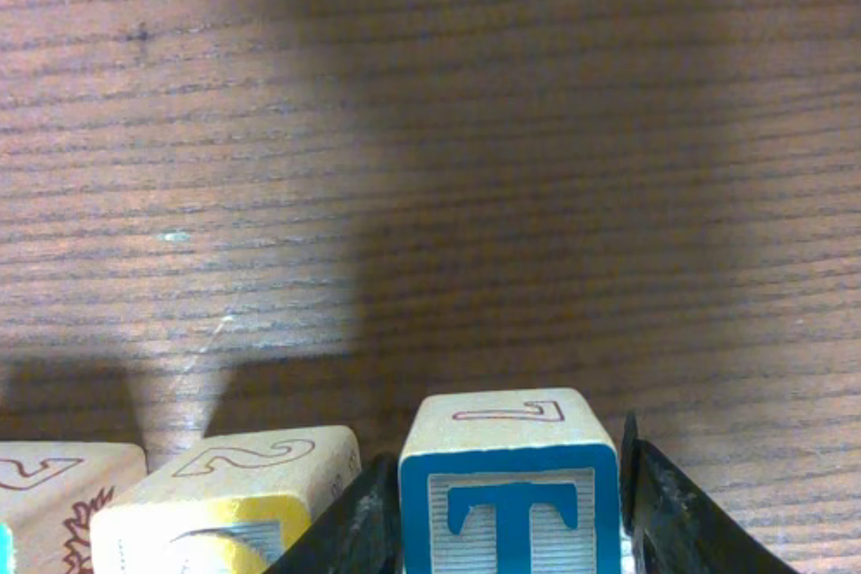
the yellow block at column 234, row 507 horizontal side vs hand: left
